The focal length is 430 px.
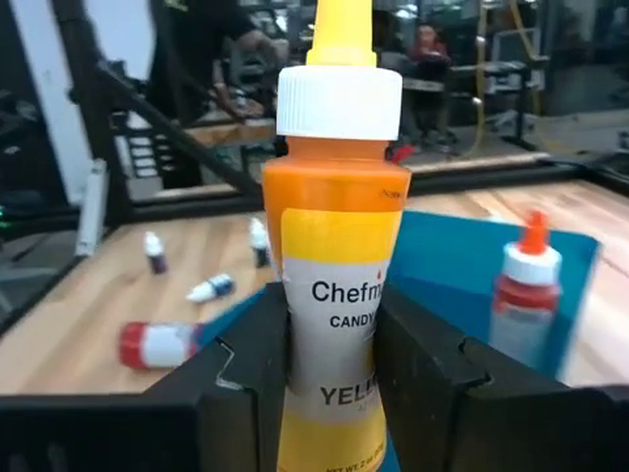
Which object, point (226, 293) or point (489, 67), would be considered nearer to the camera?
point (226, 293)

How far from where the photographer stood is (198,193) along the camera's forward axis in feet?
2.360

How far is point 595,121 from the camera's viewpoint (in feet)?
13.840

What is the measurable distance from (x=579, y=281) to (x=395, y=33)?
1.031 feet

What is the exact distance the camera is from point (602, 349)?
0.314 meters

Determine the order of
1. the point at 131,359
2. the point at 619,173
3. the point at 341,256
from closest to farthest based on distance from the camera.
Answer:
the point at 341,256, the point at 131,359, the point at 619,173

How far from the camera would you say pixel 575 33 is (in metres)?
3.994

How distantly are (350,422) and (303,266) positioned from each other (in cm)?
3.8

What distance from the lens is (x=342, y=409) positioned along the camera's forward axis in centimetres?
9.6

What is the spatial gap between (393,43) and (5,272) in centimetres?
257.4

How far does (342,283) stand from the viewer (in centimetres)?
8.8

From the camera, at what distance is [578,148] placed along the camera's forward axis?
11.336 ft

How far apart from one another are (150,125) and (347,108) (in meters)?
0.605

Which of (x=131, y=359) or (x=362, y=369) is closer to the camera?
(x=362, y=369)

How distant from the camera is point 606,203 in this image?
569 millimetres

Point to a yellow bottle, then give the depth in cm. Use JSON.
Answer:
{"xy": [337, 264], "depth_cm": 8.7}

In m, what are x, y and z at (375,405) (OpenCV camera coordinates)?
(0.014, 0.040, 0.101)

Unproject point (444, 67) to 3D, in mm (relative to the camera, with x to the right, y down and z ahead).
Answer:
(145, -188, 480)
